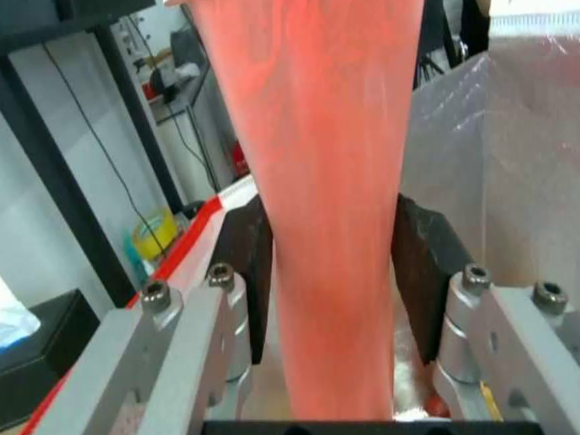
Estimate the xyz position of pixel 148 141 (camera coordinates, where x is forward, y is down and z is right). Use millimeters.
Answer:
(1245, -219, -538)

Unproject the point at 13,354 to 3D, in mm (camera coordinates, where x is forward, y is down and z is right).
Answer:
(533, 165, -442)

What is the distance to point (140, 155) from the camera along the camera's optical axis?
1.239m

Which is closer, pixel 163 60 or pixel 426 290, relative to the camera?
pixel 426 290

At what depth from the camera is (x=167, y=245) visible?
0.913 meters

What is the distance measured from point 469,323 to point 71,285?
36.44 inches

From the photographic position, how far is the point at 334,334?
116 millimetres

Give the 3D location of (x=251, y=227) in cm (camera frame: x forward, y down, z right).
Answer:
(10.4, 0.2, -1.2)

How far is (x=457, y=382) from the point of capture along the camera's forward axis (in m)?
0.089

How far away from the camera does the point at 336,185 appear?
0.092 meters

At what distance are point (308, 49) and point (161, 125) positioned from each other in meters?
1.656

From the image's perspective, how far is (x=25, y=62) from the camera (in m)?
0.778

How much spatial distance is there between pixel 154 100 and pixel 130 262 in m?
0.991

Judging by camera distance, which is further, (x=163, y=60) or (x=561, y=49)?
(x=163, y=60)

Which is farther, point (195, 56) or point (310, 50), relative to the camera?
point (195, 56)

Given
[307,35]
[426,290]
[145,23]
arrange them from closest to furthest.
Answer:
[307,35] < [426,290] < [145,23]

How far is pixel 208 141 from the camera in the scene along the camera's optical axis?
192.9 centimetres

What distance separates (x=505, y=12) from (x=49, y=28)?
74.5cm

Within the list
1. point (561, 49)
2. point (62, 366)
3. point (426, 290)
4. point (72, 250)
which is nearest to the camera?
point (426, 290)

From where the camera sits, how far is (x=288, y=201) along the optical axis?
3.83 inches

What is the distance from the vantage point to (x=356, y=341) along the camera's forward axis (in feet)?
0.389

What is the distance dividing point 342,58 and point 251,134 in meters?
0.030
